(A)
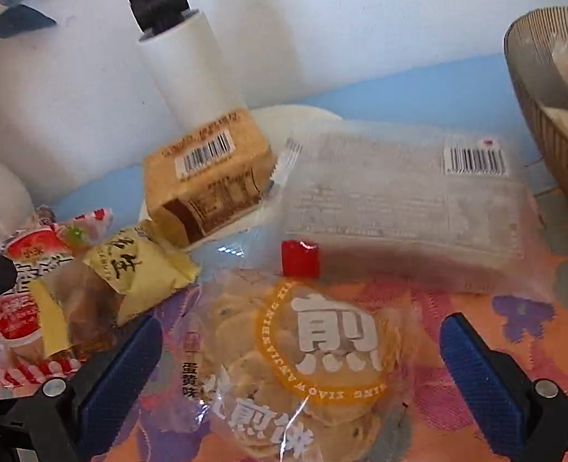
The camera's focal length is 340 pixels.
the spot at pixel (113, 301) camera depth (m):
0.147
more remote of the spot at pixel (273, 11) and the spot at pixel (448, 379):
spot at pixel (273, 11)
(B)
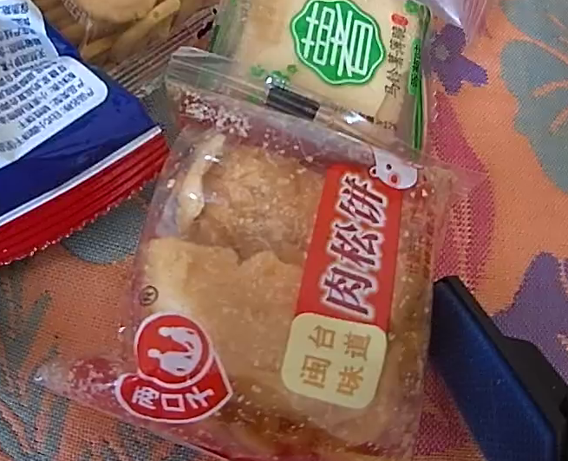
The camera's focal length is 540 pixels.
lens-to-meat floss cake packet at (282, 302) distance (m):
0.087
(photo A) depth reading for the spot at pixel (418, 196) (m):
0.137
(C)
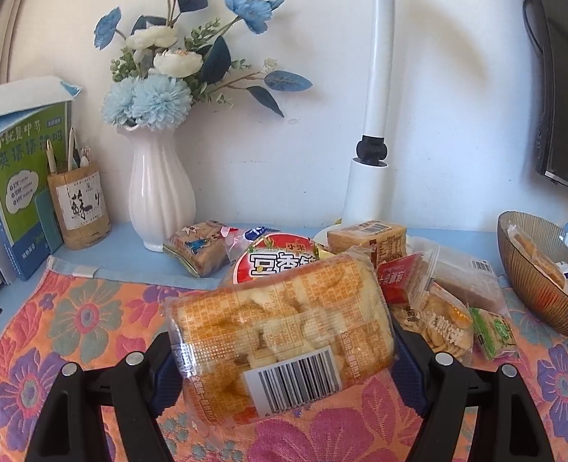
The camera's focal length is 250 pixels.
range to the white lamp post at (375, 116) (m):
0.246
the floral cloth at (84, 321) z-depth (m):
0.177
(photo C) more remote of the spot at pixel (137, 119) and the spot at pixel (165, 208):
spot at pixel (165, 208)
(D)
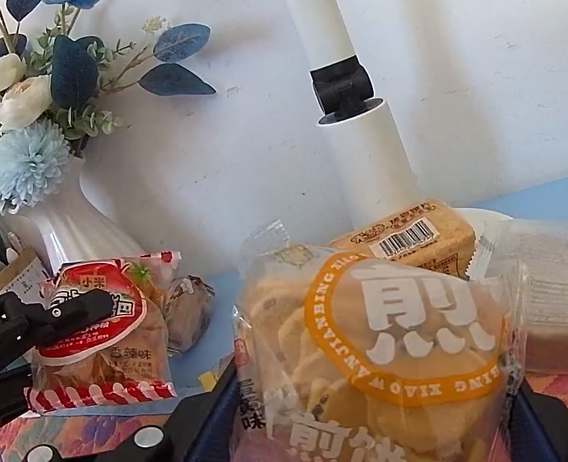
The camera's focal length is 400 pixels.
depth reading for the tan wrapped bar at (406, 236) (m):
0.210
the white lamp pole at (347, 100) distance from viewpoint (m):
0.221
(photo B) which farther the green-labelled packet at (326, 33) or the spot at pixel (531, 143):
spot at pixel (531, 143)
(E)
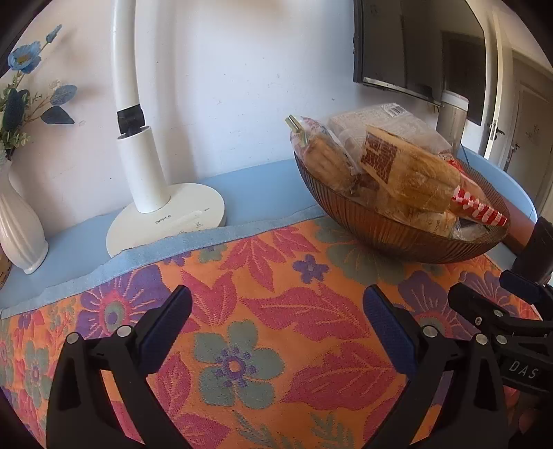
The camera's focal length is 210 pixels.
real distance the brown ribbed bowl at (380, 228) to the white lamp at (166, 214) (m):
0.227
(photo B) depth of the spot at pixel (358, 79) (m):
0.121
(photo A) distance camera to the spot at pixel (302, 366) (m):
0.100
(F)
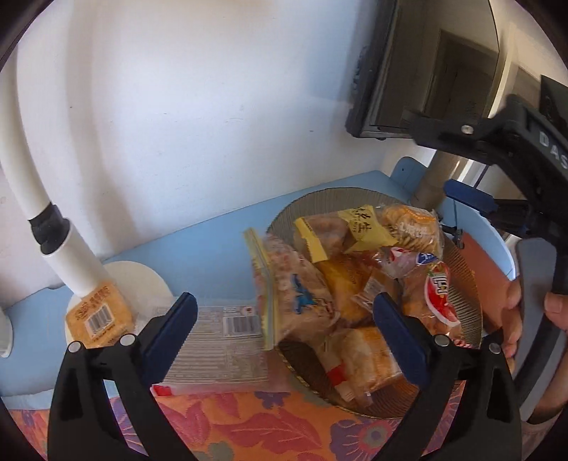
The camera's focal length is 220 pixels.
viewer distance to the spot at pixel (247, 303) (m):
0.207
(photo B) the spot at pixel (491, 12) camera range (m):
0.164
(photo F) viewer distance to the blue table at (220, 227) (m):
0.317
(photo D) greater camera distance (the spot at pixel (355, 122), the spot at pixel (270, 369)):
spot at pixel (355, 122)
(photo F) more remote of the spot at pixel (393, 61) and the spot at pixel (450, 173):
spot at pixel (450, 173)
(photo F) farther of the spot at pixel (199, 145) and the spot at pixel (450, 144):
spot at pixel (199, 145)
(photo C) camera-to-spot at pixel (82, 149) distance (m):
0.299
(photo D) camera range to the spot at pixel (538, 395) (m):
0.077
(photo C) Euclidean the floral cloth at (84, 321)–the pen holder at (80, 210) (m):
0.198
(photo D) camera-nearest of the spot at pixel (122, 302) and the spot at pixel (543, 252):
spot at pixel (543, 252)
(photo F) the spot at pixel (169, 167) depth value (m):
0.233
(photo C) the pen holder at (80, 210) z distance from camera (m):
0.288
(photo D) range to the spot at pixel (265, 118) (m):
0.315
